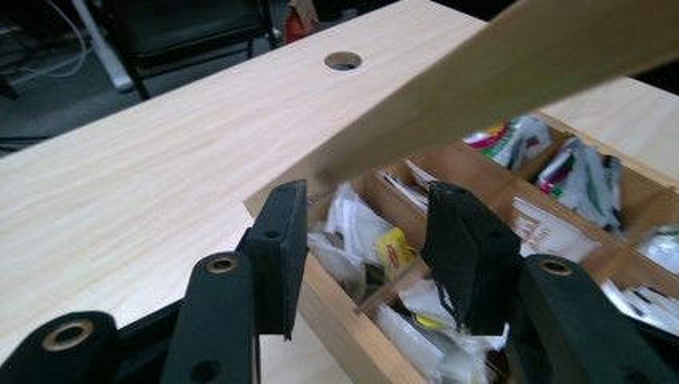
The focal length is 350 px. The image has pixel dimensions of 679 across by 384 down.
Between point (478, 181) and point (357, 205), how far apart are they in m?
0.10

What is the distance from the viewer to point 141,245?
0.28 m

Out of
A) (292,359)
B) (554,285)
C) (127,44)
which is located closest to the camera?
(554,285)

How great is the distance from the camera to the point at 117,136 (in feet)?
1.19

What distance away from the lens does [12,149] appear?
4.073 ft

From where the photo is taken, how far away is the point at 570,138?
0.816 feet

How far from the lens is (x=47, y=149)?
1.148 feet

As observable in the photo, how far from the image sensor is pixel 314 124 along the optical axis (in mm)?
377

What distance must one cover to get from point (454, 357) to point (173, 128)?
1.126ft

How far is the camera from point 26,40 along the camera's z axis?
5.670ft

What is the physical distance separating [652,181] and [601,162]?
3.0cm

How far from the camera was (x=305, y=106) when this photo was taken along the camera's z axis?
398mm

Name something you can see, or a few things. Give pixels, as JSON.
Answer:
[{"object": "raised lid", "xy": [514, 76]}]

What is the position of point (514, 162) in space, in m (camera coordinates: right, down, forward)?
(0.128, -0.022, 0.253)

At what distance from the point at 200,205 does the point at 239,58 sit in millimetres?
1511

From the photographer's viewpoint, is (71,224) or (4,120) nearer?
(71,224)

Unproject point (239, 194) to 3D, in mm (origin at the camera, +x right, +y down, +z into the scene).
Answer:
(-90, 2, 313)

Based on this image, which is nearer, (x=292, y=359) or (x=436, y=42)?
(x=292, y=359)
